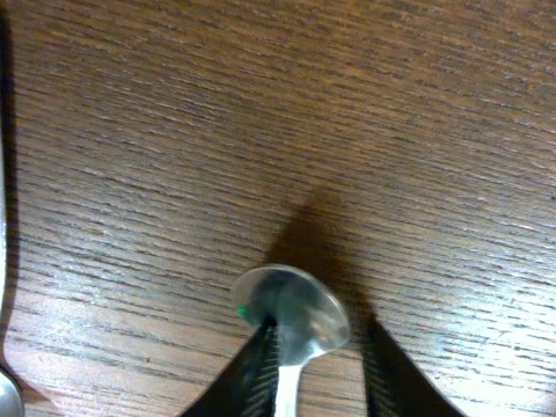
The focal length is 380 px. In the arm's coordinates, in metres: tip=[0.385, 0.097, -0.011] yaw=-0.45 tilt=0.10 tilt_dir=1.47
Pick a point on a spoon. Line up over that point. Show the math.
Spoon: at (278, 291)
Spot straight below the gripper: (321, 342)
Offset right in the picture ≈ -0.010 m
Offset up in the picture ≈ 0.015 m
Picture right, in the arm's axes = (cos(yaw), sin(yaw)) = (cos(-0.45), sin(-0.45)) = (0.900, -0.435)
Picture up, in the arm's axes = (-sin(yaw), cos(yaw)) = (0.435, 0.900)
Move = offset right * picture right + offset up * picture up = -0.010 * (0.900, -0.435) + 0.015 * (0.435, 0.900) = (-0.002, 0.018) m
Target = tip + move = (0.385, 0.097) + (-0.002, 0.018) = (0.383, 0.115) m
Length of the move = sqrt((-0.002)^2 + 0.018^2) = 0.018 m
Lined up already (within 0.02 m)? 0.018 < 0.02, so yes
